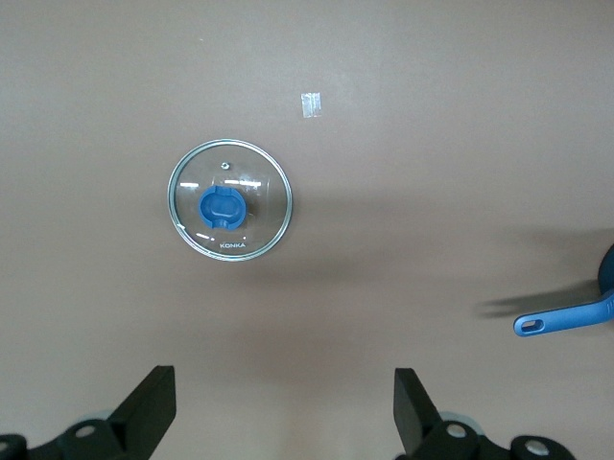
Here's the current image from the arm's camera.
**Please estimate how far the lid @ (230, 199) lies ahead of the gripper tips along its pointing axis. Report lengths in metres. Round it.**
0.31

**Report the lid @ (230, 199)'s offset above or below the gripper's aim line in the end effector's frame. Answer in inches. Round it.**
3 up

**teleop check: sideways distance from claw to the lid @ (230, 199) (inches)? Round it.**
4 left

